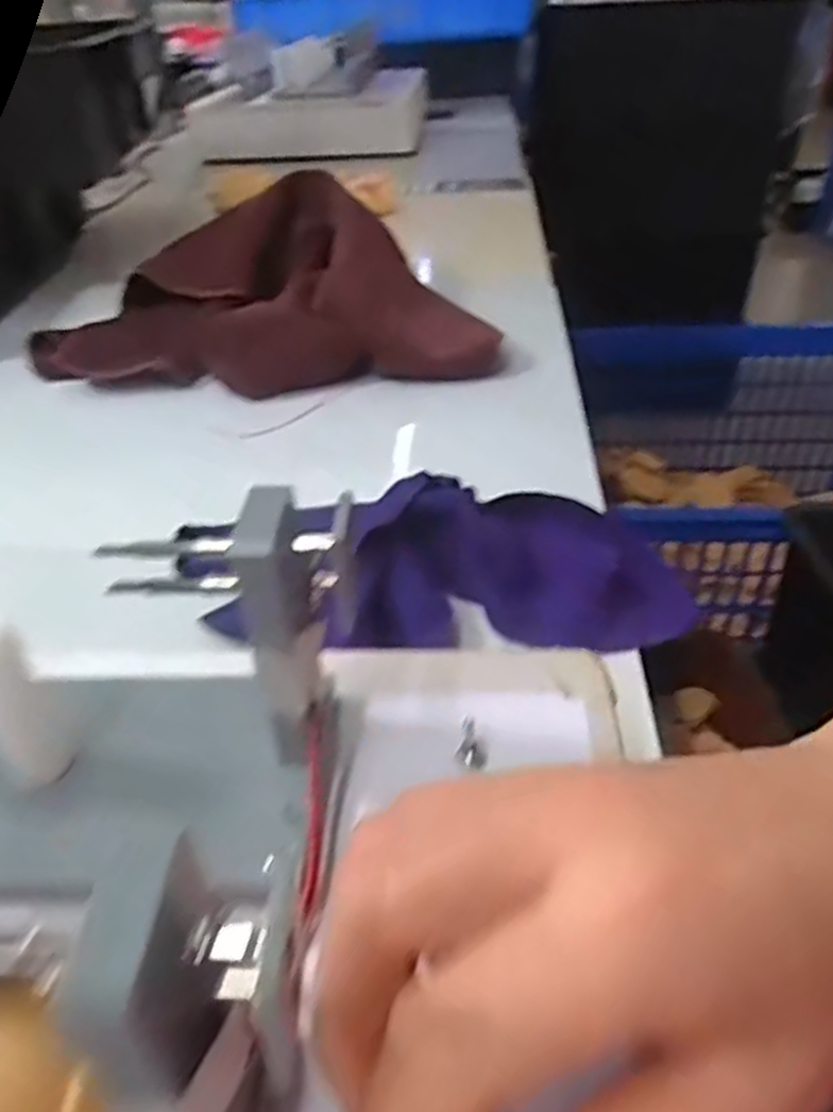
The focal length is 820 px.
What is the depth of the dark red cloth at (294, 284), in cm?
61.5
